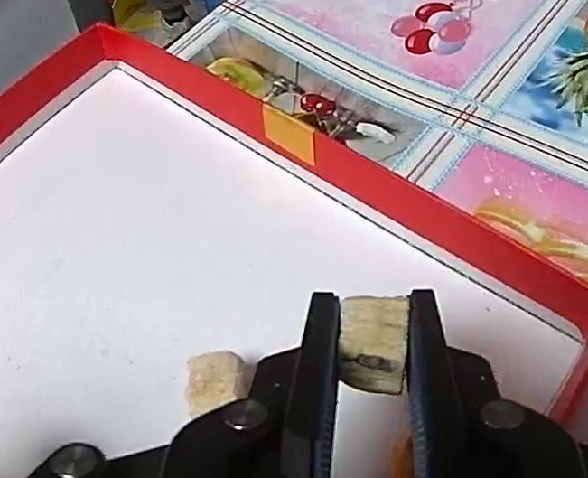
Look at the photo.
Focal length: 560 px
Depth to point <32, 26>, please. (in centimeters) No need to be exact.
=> 210cm
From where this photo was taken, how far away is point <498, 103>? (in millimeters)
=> 219mm
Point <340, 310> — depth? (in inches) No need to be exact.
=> 5in
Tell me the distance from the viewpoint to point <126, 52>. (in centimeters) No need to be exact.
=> 25cm
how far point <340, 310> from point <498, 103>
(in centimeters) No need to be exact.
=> 15cm
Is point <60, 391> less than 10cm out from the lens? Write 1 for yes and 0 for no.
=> 0
